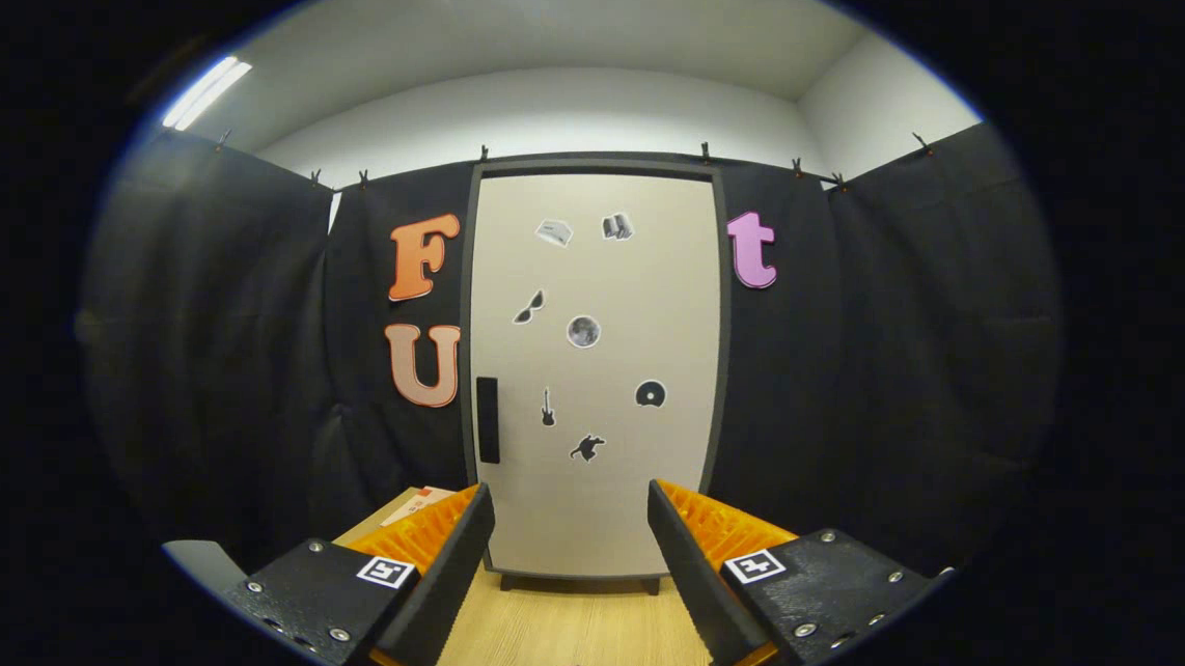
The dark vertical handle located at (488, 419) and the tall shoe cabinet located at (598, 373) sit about 6.3 in from each other.
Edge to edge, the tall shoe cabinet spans 13.1 in.
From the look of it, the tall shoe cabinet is 16.7 in from the camera.
